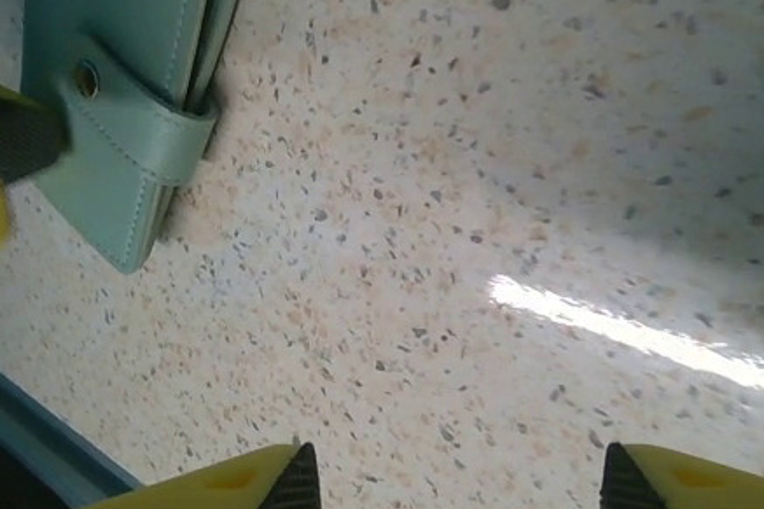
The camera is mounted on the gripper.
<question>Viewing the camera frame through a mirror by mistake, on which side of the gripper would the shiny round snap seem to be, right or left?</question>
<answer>right</answer>
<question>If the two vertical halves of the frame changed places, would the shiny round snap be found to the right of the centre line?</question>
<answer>yes</answer>
